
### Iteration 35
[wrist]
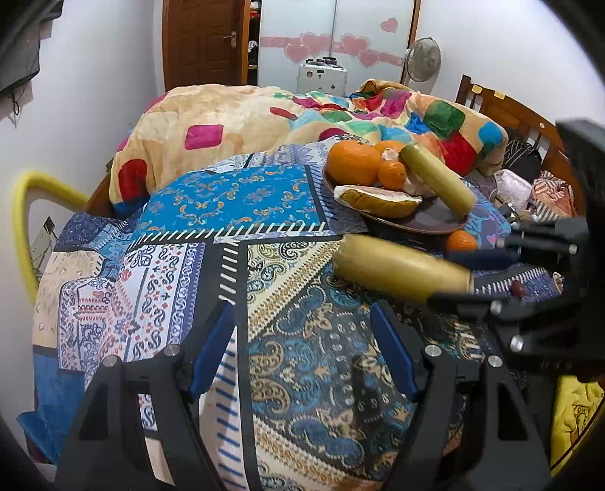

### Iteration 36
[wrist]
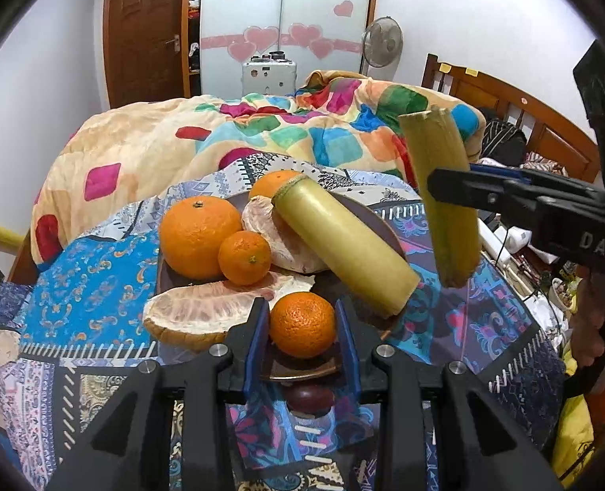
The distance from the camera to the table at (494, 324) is 0.16 m.
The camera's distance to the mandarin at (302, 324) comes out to 0.11 m.
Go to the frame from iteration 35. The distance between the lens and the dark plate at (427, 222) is 0.23 m.
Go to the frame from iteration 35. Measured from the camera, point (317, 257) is 0.20 m away.
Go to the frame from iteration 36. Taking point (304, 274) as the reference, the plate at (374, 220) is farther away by 0.04 m.
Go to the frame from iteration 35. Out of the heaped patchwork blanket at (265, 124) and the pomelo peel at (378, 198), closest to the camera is the pomelo peel.
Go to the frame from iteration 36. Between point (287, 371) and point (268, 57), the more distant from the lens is point (268, 57).
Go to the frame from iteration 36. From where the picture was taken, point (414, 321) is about 0.17 m away.
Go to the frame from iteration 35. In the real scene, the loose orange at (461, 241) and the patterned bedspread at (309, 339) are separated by 0.17 m, point to point.
